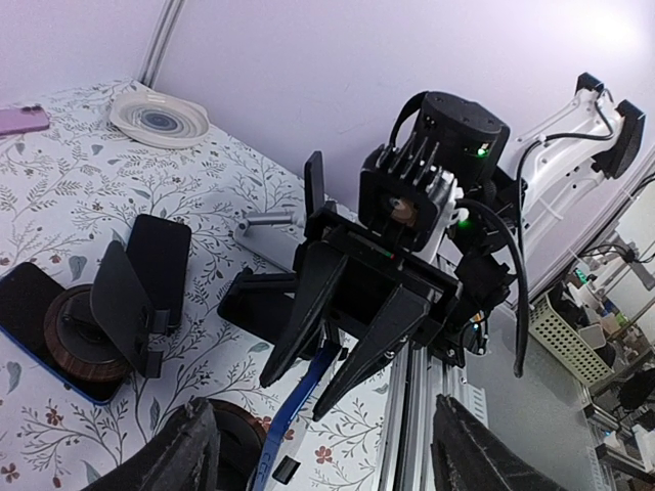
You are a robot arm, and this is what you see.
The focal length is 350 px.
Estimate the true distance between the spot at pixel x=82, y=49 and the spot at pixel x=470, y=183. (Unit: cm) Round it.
66 centimetres
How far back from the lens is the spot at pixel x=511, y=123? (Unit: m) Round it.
Estimated at 0.57 metres.
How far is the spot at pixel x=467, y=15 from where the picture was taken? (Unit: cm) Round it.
Estimated at 50 centimetres.
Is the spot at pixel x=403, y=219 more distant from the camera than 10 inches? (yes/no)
no
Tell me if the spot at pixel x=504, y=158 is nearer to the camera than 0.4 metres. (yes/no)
yes
